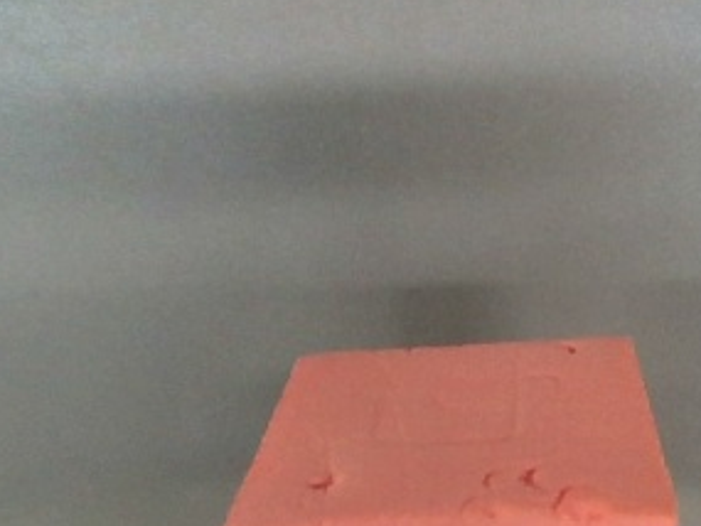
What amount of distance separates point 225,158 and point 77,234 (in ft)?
0.174

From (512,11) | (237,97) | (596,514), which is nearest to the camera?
(596,514)

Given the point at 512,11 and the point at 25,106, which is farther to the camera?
the point at 25,106

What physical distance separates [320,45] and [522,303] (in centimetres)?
9.0

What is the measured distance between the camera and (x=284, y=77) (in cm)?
26.8

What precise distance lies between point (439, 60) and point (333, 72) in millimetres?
30

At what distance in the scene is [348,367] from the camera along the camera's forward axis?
173mm

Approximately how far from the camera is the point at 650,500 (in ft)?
0.402

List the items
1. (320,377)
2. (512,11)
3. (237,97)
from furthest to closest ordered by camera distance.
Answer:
(237,97) → (512,11) → (320,377)

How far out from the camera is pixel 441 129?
0.258 m

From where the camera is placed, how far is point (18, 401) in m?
0.320

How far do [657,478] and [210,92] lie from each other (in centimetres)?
18.6

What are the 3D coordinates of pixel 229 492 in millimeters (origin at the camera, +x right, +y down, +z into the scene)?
(-36, 71, 305)

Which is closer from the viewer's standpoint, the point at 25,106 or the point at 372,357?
the point at 372,357

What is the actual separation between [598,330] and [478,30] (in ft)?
0.289

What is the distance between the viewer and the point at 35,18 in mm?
287

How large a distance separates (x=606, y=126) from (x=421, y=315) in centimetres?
7.5

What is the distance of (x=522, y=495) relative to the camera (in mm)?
127

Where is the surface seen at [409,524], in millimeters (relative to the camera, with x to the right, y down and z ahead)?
(8, 34, 126)

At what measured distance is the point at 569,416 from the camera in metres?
0.145

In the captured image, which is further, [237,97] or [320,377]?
[237,97]

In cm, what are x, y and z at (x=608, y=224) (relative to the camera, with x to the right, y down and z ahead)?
(6.9, -1.0, 25.0)

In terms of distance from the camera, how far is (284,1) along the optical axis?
26.4cm
